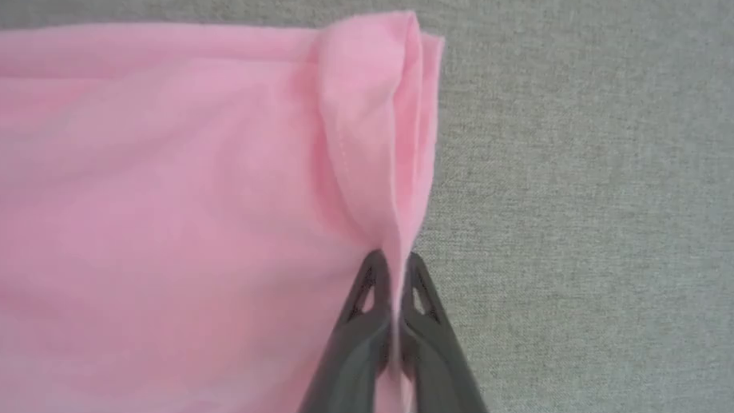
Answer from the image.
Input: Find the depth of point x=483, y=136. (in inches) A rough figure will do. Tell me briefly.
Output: The depth of point x=483, y=136 is 5 in.
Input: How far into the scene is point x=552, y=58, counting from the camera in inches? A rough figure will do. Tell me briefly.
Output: The range from the camera to point x=552, y=58 is 6 in.
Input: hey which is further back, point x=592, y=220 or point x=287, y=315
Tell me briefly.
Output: Between point x=592, y=220 and point x=287, y=315, the object deeper in the scene is point x=592, y=220.
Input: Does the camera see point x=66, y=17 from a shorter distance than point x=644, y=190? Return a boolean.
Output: True
